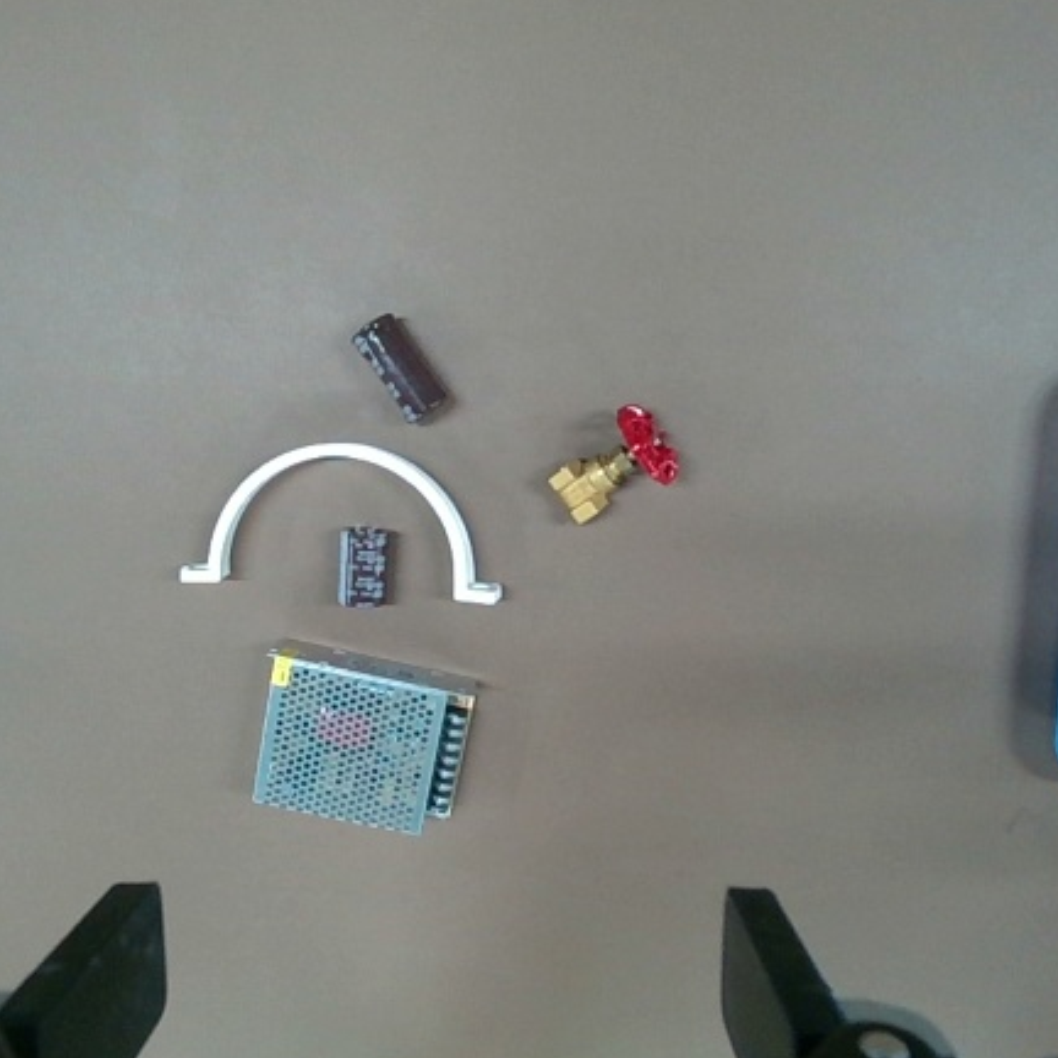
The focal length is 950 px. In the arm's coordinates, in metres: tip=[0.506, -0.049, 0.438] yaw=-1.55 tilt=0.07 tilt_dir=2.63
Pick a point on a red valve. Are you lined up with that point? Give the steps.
Red valve: pixel (655, 459)
Where the gripper would land: (513, 572)
Offset right in the picture ≈ 0.084 m
Offset up in the picture ≈ 0.071 m
Picture right, in the arm's axes = (cos(yaw), sin(yaw)) = (cos(-1.55), sin(-1.55)) = (0.021, -1.000)
Picture up, in the arm's axes = (-sin(yaw), cos(yaw)) = (1.000, 0.021)
Move = offset right * picture right + offset up * picture up = 0.084 * (0.021, -1.000) + 0.071 * (1.000, 0.021) = (0.073, -0.083) m
New position = tip + move = (0.506, -0.049) + (0.073, -0.083) = (0.579, -0.132) m
Length of the move = sqrt(0.073^2 + (-0.083)^2) = 0.111 m
Lined up (within 0.02 m)? 0.111 >= 0.02, so no
